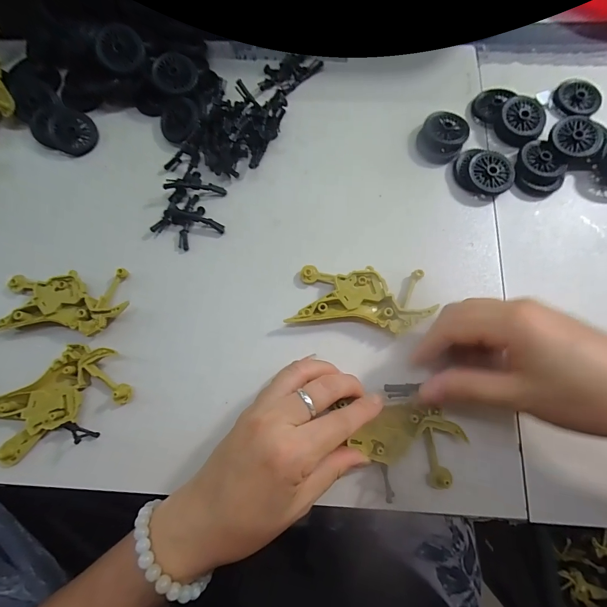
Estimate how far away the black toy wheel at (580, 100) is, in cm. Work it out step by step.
Edges: (551, 98), (602, 98)
True size ≈ 4.4 cm
Size in the image = 602 - 551 = 51 px
Focal length ≈ 340 px
Depth = focal length · true size / size in the image = 340 · 4.4 / 51 = 29.3 cm
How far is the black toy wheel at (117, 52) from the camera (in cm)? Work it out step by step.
Edges: (120, 24), (120, 75)
True size ≈ 4.4 cm
Size in the image = 75 - 24 = 51 px
Depth = focal length · true size / size in the image = 340 · 4.4 / 51 = 29.3 cm
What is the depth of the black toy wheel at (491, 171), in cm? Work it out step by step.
Edges: (468, 174), (514, 174)
True size ≈ 3.8 cm
Size in the image = 514 - 468 = 46 px
Depth = focal length · true size / size in the image = 340 · 3.8 / 46 = 28.1 cm
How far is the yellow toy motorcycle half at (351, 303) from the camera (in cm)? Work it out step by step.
Edges: (284, 321), (438, 305)
True size ≈ 11.5 cm
Size in the image = √((438 - 284)² + (321 - 305)²) = 155 px
Depth = focal length · true size / size in the image = 340 · 11.5 / 155 = 25.2 cm
